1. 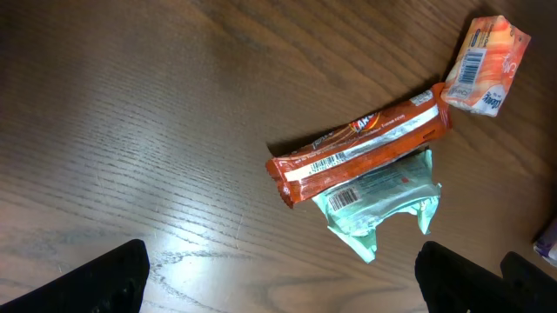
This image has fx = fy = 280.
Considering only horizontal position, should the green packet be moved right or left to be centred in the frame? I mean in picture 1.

Left.

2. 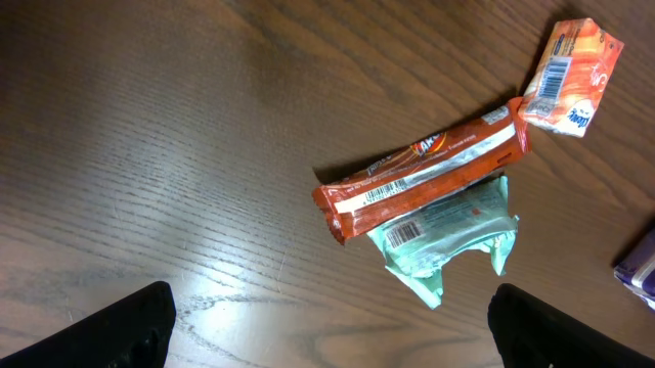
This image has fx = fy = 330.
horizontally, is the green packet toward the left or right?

Right.

